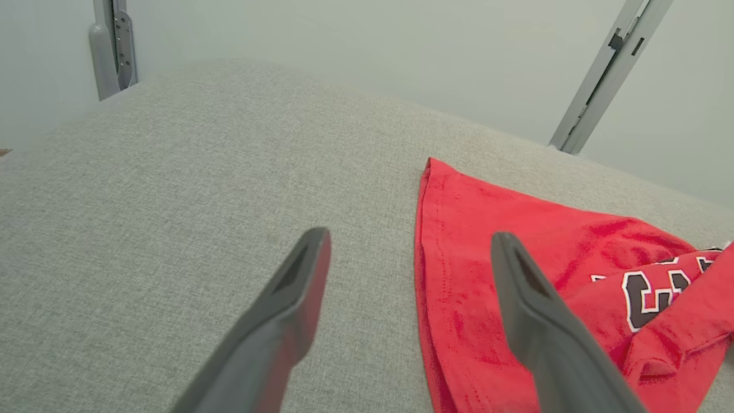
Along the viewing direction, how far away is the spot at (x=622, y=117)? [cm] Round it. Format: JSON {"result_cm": 83}
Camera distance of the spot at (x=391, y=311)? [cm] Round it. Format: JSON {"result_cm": 25}
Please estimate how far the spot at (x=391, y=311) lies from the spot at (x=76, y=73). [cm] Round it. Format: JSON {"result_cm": 81}
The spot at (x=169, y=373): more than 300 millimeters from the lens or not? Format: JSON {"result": false}
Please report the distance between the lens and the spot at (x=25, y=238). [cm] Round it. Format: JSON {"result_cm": 24}
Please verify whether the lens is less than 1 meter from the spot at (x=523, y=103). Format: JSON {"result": true}
